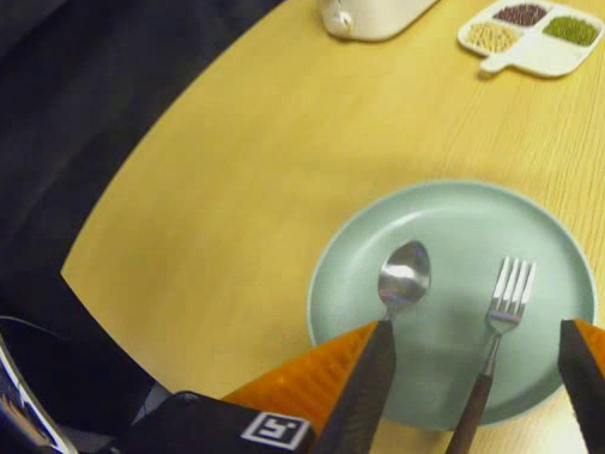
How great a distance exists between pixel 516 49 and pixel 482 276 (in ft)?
1.02

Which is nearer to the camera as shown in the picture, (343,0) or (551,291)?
(551,291)

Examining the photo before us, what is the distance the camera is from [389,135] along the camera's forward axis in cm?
37.5

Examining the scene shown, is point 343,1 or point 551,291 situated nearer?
point 551,291

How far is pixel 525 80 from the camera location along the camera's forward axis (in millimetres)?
346

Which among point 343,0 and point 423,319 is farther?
point 343,0

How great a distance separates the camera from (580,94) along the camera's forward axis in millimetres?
307

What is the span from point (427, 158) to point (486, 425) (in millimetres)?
263

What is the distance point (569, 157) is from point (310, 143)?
0.859 ft

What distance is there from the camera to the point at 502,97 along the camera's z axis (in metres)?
0.35

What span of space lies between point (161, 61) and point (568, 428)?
3.549 feet

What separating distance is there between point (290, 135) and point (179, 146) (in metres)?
0.18

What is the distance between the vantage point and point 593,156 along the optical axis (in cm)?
27.0

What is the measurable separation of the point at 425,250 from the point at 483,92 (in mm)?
219

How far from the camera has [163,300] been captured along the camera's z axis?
38.5cm

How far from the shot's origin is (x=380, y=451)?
236 mm

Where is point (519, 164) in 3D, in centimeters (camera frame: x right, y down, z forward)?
(18.6, -6.1, 29.8)

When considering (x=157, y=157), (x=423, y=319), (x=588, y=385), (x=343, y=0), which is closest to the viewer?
(x=588, y=385)

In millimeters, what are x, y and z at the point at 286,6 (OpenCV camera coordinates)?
(-77, -479, 675)

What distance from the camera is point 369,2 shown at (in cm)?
41.6

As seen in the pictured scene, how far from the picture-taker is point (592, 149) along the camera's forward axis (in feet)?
0.90

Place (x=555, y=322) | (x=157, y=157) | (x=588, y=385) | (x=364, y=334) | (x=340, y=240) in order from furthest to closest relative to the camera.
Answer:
(x=157, y=157) > (x=340, y=240) > (x=555, y=322) > (x=364, y=334) > (x=588, y=385)

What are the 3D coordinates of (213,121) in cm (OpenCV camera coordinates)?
(-12.9, -15.0, 50.8)
